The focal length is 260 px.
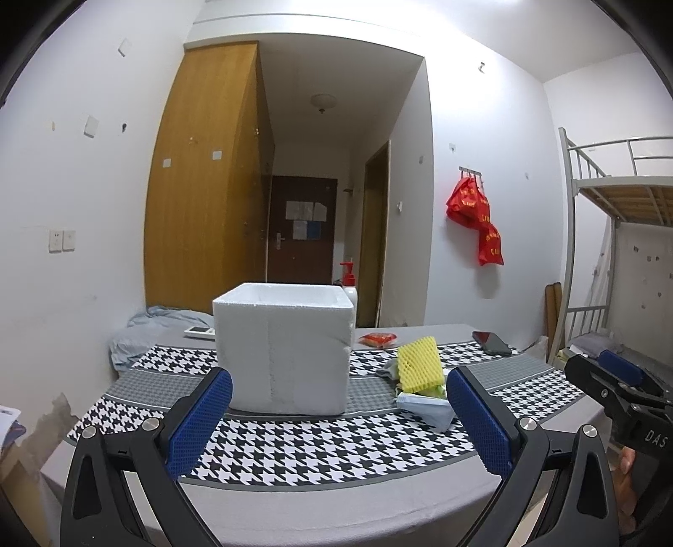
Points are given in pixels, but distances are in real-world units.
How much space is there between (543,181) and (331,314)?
2.513 metres

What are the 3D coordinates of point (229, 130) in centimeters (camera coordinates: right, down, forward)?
(-68.5, -102.0, 128.4)

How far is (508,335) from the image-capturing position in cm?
180.4

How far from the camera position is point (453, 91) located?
1361mm

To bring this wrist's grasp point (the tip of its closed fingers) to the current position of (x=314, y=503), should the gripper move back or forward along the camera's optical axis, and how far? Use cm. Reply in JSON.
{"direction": "forward", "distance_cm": 5.9}

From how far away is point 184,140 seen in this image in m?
1.235

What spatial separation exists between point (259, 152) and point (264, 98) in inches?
23.94

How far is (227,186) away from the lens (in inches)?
53.53

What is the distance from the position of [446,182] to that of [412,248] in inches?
21.55

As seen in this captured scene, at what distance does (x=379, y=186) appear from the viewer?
282.6 cm

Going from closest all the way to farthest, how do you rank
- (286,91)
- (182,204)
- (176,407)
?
(176,407) → (182,204) → (286,91)

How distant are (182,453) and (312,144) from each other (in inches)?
170.18

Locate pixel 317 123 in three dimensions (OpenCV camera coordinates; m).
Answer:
(-0.273, -2.198, 2.838)

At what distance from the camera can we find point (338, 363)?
0.325 metres

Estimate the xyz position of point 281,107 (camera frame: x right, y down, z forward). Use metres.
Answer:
(-0.659, -2.130, 2.376)

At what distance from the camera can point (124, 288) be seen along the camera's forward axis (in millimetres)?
1115

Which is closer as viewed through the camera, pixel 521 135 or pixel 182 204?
pixel 182 204

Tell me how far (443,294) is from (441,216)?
1.685 ft

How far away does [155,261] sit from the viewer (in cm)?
135.1

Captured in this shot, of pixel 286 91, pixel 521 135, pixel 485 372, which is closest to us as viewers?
pixel 485 372

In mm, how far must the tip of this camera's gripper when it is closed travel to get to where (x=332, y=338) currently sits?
188

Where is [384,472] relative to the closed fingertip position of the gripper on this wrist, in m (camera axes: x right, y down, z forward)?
(0.051, 0.163, 0.103)

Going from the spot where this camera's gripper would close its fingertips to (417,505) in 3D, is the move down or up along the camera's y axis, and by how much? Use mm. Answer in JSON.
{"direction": "down", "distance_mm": 174}

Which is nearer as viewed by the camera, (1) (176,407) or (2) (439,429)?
(1) (176,407)

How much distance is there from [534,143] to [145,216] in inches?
125.26

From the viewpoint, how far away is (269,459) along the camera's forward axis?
9.62 inches
